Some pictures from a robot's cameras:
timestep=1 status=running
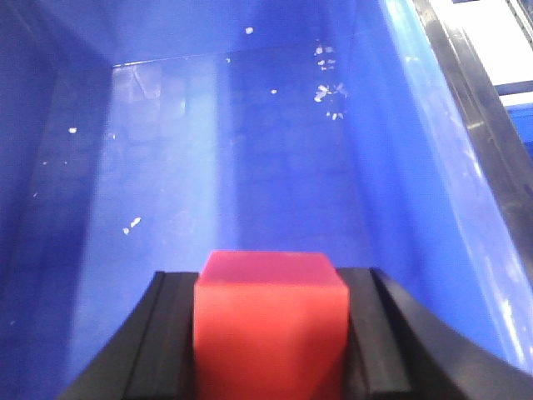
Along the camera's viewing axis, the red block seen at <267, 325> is 3.5 inches out.
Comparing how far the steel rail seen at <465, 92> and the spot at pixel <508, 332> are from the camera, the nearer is the spot at pixel <508, 332>.
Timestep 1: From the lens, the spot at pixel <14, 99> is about 15.9 inches away.
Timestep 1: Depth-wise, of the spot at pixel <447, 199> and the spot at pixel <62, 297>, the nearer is the spot at pixel <447, 199>.
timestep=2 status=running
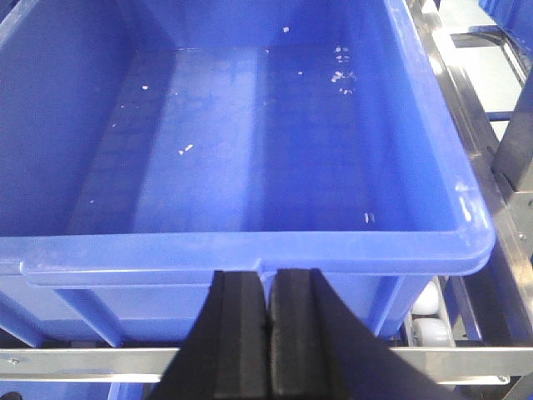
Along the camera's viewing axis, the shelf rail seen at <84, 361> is 13.4 inches out.
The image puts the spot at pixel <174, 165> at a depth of 18.7 inches.
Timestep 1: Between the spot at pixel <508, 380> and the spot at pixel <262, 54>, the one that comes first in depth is the spot at pixel <508, 380>.
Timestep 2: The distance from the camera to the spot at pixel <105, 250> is 8.2 inches.
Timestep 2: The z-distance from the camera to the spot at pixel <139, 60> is 24.0 inches.
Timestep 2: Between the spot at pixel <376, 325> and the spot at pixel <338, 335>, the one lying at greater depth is the spot at pixel <376, 325>.
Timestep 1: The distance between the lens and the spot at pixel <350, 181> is 14.7 inches.
